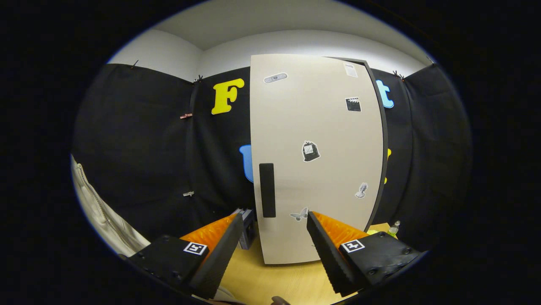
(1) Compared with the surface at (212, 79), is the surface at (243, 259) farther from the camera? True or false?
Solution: false
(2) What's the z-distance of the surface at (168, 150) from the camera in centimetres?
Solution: 80.3 cm
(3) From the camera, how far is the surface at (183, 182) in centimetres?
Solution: 90.9 cm
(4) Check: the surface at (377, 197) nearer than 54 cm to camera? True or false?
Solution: true
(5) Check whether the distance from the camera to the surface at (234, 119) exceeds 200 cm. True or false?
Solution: false
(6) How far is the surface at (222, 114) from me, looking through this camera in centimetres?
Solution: 96.2 cm
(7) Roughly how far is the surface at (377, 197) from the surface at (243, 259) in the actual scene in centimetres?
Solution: 69.4 cm
